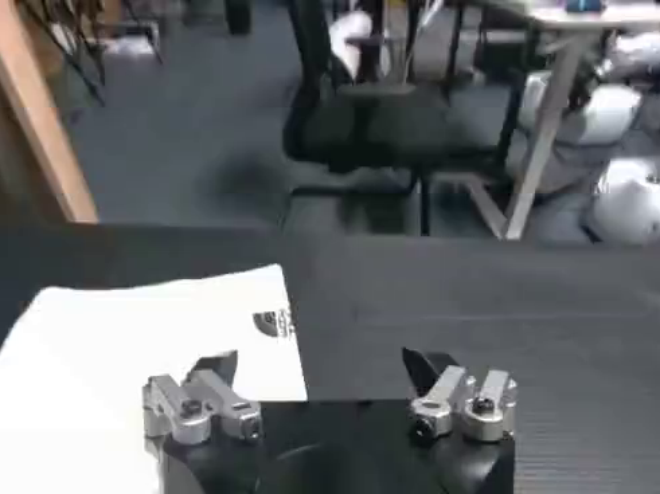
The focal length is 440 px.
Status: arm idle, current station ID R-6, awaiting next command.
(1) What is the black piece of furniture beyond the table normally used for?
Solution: Sitting on.
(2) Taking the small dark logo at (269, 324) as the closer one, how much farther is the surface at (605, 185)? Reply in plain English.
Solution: The range offset of the surface at (605, 185) beyond the small dark logo at (269, 324) is 1352 millimetres.
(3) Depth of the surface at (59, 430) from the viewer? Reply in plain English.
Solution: The surface at (59, 430) is at a depth of 233 millimetres.
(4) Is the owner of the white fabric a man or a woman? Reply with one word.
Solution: Unknown
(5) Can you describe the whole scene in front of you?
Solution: My gripper is over a dark tabletop, with a white piece of fabric bearing a small dark logo lying on the left. Beyond the table there is a grey floor with a black chair and a light-coloured table leg. Some white, rounded equipment sits on the right in the background.
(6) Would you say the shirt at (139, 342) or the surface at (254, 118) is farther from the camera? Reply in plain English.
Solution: In terms of distance to the camera, between the shirt at (139, 342) and the surface at (254, 118) the larger belongs to the surface at (254, 118).
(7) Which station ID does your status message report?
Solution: The status message reports station ID R-6.
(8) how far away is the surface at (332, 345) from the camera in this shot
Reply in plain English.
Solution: The camera sees the surface at (332, 345) at a depth of 288 millimetres.
